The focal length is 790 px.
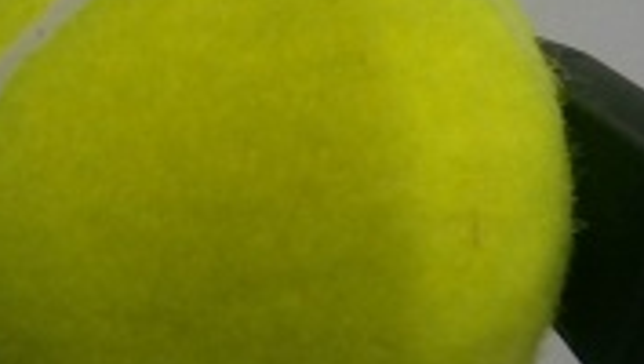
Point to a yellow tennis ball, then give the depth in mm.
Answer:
(223, 194), 66 mm

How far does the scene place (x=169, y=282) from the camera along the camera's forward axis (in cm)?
6.5

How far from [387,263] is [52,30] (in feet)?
0.115

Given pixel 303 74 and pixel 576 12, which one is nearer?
pixel 303 74

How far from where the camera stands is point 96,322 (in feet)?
0.213

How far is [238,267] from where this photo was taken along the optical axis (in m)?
0.066

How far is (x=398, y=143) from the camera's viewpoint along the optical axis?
0.230 ft

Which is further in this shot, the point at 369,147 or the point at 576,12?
the point at 576,12

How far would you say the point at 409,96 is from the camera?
71 mm

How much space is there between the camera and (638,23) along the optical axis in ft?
0.656

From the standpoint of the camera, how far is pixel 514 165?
7.7 cm

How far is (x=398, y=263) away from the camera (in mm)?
70

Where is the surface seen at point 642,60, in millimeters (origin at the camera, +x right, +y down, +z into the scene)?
(71, -29, 199)

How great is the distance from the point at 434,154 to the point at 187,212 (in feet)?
0.072

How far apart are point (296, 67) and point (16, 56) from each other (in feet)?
0.081

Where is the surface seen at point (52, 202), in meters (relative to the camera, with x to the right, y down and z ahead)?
(-0.023, 0.002, 0.064)
